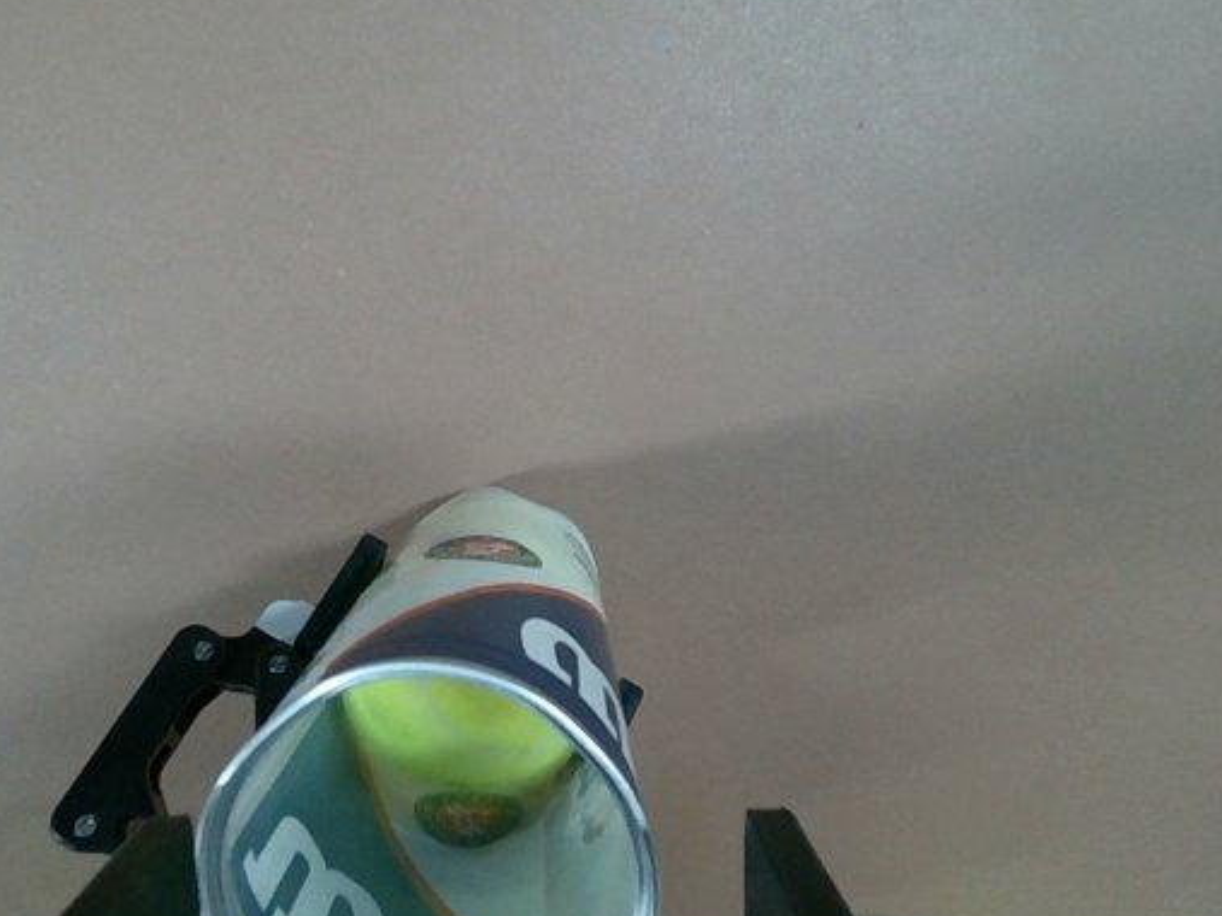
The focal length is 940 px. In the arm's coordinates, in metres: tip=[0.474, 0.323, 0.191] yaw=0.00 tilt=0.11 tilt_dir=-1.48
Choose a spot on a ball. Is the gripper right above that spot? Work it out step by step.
Ball: pixel (459, 726)
Where the gripper would land: (482, 690)
Gap right in the picture ≈ -0.006 m
Gap up in the picture ≈ -0.009 m
Picture right, in the arm's axes = (cos(yaw), sin(yaw)) = (cos(0.00), sin(0.00)) = (1.000, 0.000)
Picture up, in the arm's axes = (-sin(yaw), cos(yaw)) = (0.000, 1.000)
Move = gap right * picture right + gap up * picture up = -0.006 * (1.000, 0.000) + (-0.009) * (0.000, 1.000) = (-0.006, -0.009) m
New position = tip + move = (0.474, 0.323) + (-0.006, -0.009) = (0.468, 0.314) m
Distance to move = sqrt((-0.006)^2 + (-0.009)^2) = 0.011 m
Lined up (within 0.02 m)? 0.011 < 0.02, so yes
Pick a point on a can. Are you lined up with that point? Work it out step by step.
Can: pixel (483, 627)
Where the gripper would land: (482, 690)
Gap right in the picture ≈ 0.002 m
Gap up in the picture ≈ 0.033 m
Picture right, in the arm's axes = (cos(yaw), sin(yaw)) = (cos(0.00), sin(0.00)) = (1.000, 0.000)
Picture up, in the arm's axes = (-sin(yaw), cos(yaw)) = (0.000, 1.000)
Move = gap right * picture right + gap up * picture up = 0.002 * (1.000, 0.000) + 0.033 * (0.000, 1.000) = (0.002, 0.033) m
New position = tip + move = (0.474, 0.323) + (0.002, 0.033) = (0.476, 0.356) m
Distance to move = sqrt(0.002^2 + 0.033^2) = 0.033 m
Lined up (within 0.02 m)? 0.033 >= 0.02, so no
